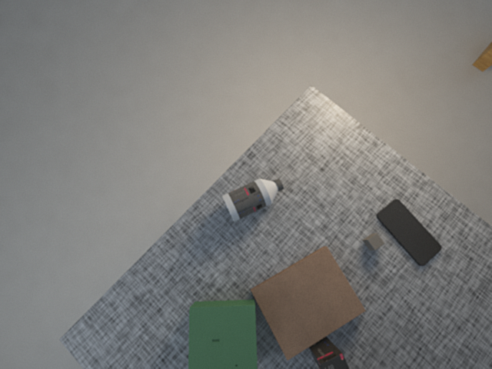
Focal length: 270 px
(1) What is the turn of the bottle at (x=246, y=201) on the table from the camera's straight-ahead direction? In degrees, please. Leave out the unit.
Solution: 63
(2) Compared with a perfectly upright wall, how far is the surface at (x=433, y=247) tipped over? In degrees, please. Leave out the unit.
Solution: 90
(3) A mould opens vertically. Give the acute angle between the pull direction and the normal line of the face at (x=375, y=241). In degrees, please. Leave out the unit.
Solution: 1
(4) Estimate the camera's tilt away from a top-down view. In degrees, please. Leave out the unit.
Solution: 14
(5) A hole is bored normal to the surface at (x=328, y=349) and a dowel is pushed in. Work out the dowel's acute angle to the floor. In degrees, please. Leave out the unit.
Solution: 0
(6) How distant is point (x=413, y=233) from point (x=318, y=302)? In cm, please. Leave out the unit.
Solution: 29.5
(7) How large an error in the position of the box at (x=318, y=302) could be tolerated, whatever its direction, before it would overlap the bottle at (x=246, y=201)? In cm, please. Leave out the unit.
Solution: 15.0
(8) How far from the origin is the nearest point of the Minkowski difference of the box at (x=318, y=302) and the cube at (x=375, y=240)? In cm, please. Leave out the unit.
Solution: 9.3
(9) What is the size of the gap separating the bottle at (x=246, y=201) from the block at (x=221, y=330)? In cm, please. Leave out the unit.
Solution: 18.0
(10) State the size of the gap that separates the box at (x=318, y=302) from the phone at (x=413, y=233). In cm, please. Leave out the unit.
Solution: 15.6
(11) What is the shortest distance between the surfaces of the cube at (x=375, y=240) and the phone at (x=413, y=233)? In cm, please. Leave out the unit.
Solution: 3.7
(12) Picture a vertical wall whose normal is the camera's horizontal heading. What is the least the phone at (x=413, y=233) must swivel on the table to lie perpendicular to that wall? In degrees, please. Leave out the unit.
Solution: 39
